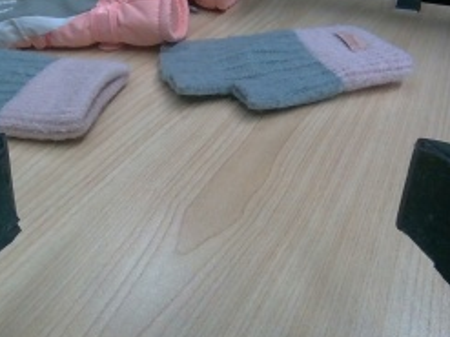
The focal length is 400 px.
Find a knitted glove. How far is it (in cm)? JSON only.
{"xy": [283, 68], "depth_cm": 26.2}
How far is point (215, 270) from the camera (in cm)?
15.1
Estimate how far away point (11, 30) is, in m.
0.306
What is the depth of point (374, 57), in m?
0.264
